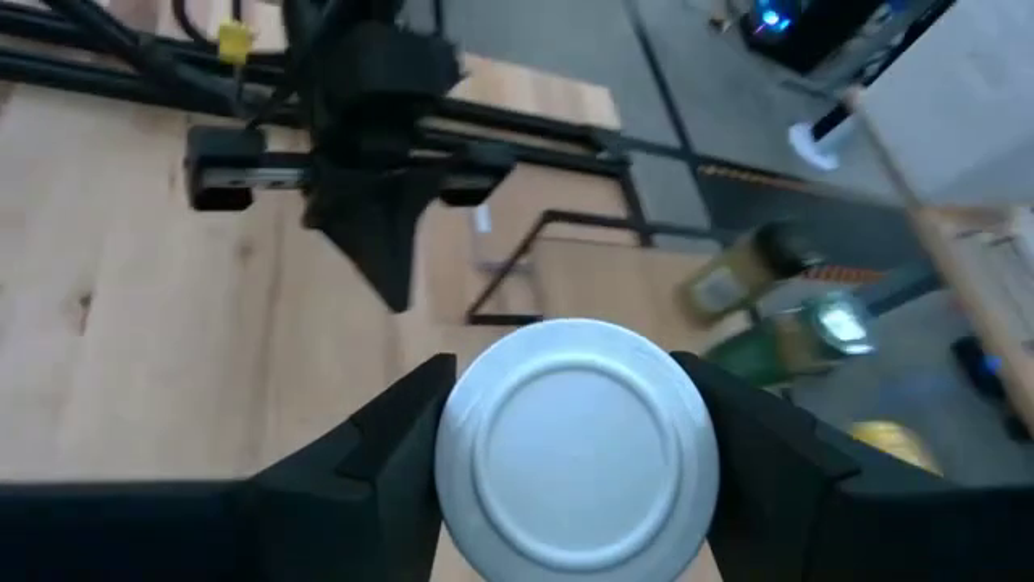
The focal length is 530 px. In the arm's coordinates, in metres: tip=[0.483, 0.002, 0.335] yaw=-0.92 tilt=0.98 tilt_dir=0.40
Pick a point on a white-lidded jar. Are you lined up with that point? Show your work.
White-lidded jar: pixel (574, 445)
Spot straight below the gripper: (564, 377)
Gap right in the image ≈ -0.009 m
Gap up in the image ≈ -0.021 m
Image right, in the arm's axes = (cos(yaw), sin(yaw)) = (cos(-0.92), sin(-0.92)) = (0.606, -0.796)
Image up, in the arm's axes = (-sin(yaw), cos(yaw)) = (0.796, 0.606)
Move = gap right × image right + gap up × image up = -0.009 × (0.606, -0.796) + (-0.021) × (0.796, 0.606) = (-0.022, -0.006) m
Target = tip + move = (0.483, 0.002) + (-0.022, -0.006) = (0.461, -0.004) m
Distance to move = √((-0.022)² + (-0.006)²) = 0.023 m
Lined up (within 0.02 m)? 0.023 ≥ 0.02, so no
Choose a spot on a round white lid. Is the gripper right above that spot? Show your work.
Round white lid: pixel (574, 388)
Spot straight below the gripper: (564, 377)
Gap right in the image ≈ -0.010 m
Gap up in the image ≈ -0.012 m
Image right, in the arm's axes = (cos(yaw), sin(yaw)) = (cos(-0.92), sin(-0.92)) = (0.606, -0.796)
Image up, in the arm's axes = (-sin(yaw), cos(yaw)) = (0.796, 0.606)
Move = gap right × image right + gap up × image up = -0.010 × (0.606, -0.796) + (-0.012) × (0.796, 0.606) = (-0.016, 0.001) m
Target = tip + move = (0.483, 0.002) + (-0.016, 0.001) = (0.467, 0.003) m
Distance to move = √((-0.016)² + 0.001²) = 0.016 m
Lined up (within 0.02 m)? 0.016 < 0.02, so yes
